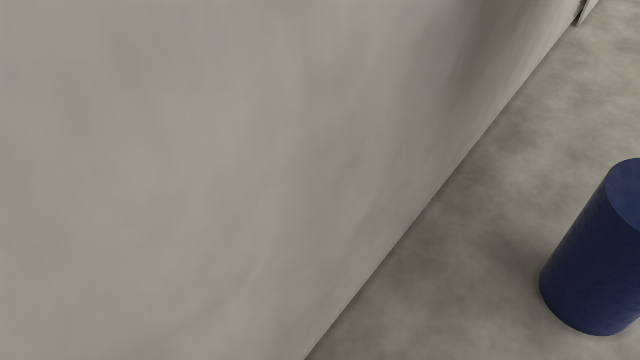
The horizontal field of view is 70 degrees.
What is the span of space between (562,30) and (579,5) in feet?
1.08

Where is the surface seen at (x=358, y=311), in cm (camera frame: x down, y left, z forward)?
(64.5, -18.9, 224.6)

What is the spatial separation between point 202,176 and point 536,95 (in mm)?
3028

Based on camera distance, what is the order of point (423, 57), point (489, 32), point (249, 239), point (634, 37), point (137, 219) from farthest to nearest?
point (634, 37) → point (489, 32) → point (423, 57) → point (249, 239) → point (137, 219)

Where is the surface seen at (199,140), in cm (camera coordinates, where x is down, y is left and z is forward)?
(-7.2, 22.0, 83.7)

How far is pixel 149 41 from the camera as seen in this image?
654mm

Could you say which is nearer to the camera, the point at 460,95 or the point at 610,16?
the point at 460,95

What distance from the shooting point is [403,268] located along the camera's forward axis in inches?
94.25

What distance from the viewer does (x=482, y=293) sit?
229.2cm

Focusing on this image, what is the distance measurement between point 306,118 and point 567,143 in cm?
246.6

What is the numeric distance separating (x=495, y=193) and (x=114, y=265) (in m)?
2.35

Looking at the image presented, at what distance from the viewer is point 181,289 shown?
3.343 feet

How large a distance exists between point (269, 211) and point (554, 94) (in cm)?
285.3

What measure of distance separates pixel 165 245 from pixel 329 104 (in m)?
0.53

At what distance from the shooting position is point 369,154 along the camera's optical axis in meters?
1.55

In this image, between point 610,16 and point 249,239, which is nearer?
point 249,239

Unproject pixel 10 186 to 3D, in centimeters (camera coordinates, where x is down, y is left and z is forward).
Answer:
(0.8, 39.8, 58.9)

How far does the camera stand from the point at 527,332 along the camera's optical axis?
2159mm

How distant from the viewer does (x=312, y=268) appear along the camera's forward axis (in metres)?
1.63

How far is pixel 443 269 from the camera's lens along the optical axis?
2.38m

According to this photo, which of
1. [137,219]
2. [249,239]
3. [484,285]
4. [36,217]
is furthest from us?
[484,285]

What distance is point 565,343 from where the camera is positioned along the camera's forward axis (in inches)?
83.50
